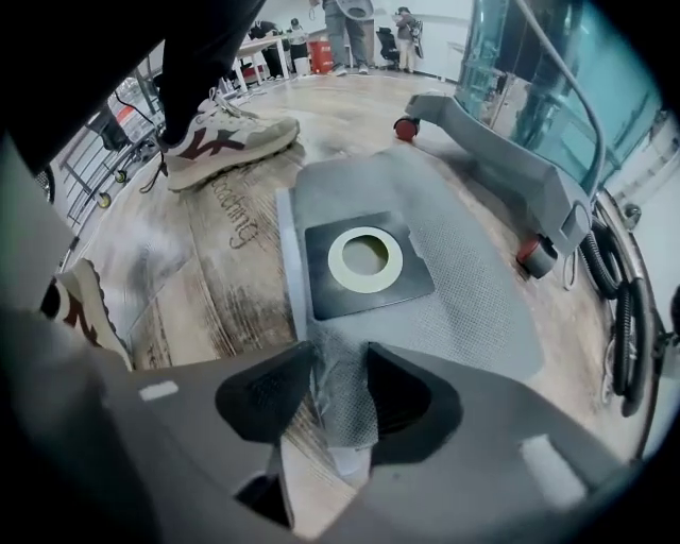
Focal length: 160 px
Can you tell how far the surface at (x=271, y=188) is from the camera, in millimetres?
211
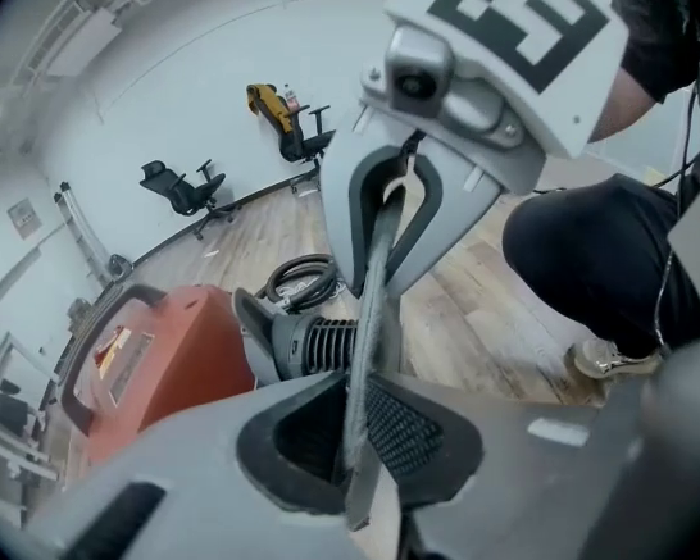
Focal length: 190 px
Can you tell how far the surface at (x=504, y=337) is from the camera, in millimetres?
439
